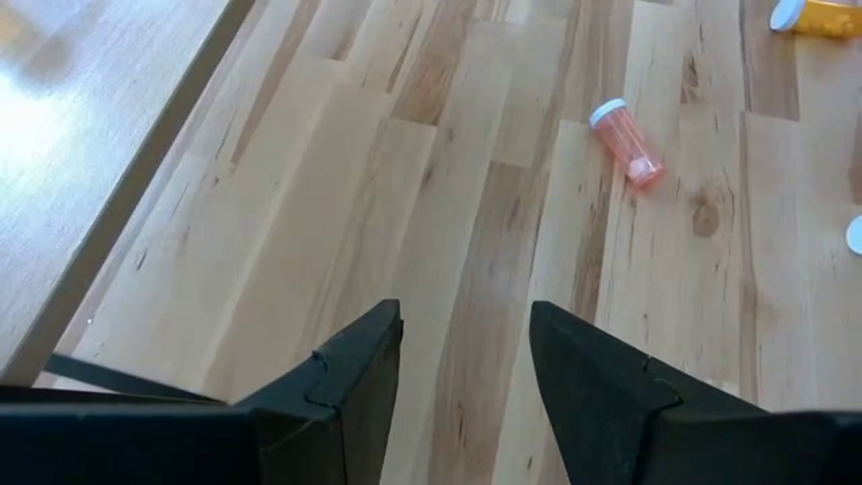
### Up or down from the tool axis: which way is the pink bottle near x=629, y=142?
up

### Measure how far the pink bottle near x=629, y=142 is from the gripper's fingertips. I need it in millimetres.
approx. 247 millimeters

